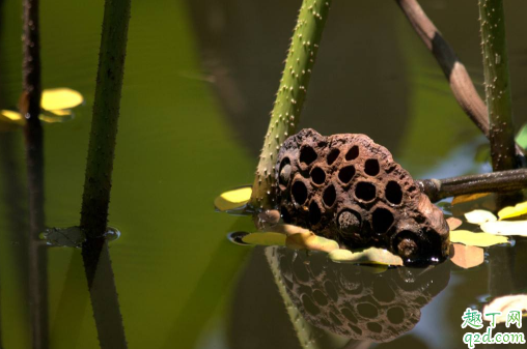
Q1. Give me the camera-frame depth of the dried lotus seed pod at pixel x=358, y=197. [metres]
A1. 0.591 m

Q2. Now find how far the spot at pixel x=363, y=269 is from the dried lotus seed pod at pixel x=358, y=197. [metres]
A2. 0.039 m

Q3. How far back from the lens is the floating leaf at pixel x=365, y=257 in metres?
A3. 0.584 m

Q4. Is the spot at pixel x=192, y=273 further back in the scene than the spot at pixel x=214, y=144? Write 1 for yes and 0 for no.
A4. 0

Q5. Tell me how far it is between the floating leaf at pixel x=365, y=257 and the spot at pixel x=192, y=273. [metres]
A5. 0.090 m

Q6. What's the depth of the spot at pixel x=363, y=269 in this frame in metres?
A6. 0.580 m

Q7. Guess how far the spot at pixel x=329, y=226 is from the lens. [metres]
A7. 0.605 m

